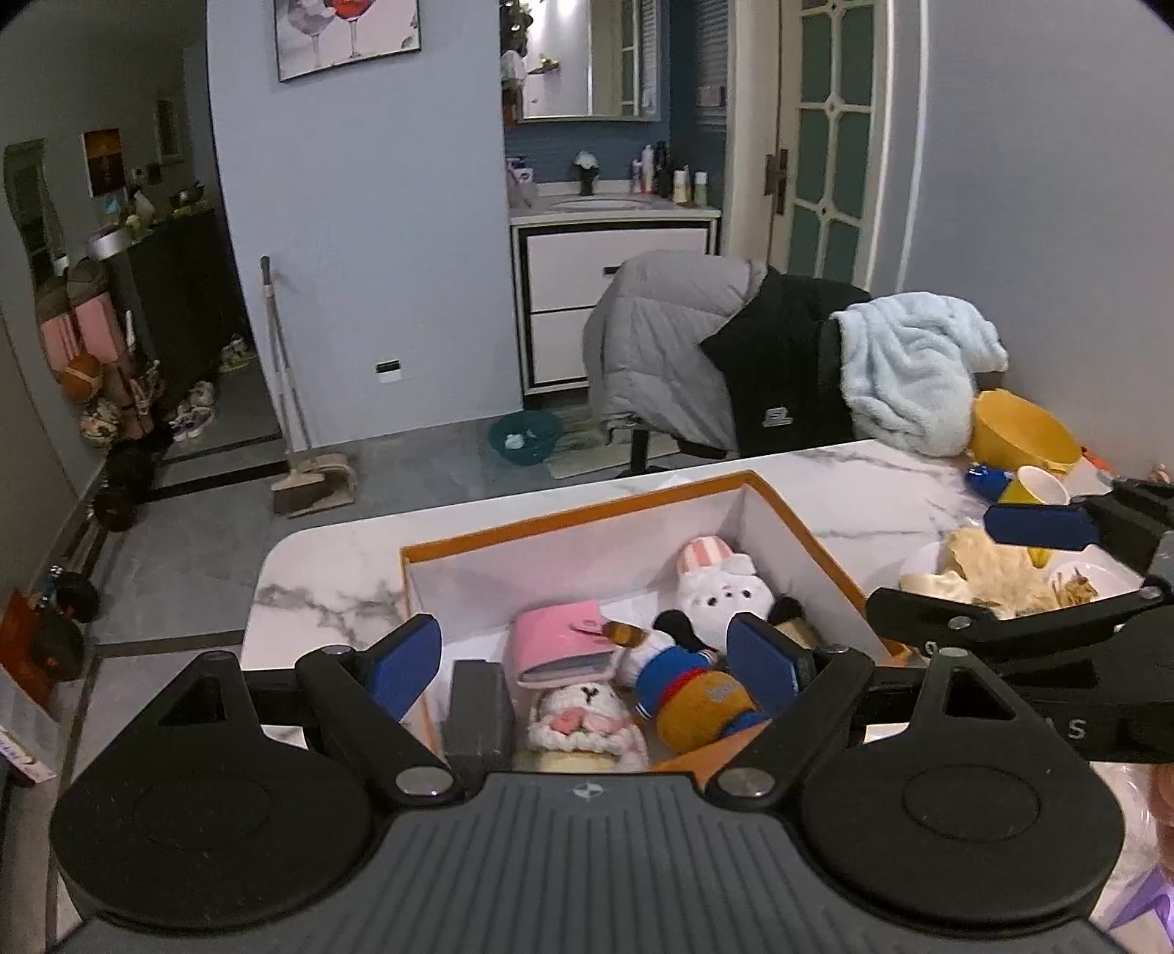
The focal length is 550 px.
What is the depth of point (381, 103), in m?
1.241
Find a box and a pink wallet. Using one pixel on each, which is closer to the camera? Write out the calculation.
Box: pixel (613, 551), depth ≈ 45.1 cm
Pink wallet: pixel (560, 643), depth ≈ 38.3 cm
Depths: 38.3 < 45.1
Answer: pink wallet
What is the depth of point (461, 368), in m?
1.898
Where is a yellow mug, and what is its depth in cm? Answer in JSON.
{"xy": [1033, 485], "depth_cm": 47.8}
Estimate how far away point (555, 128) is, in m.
1.879
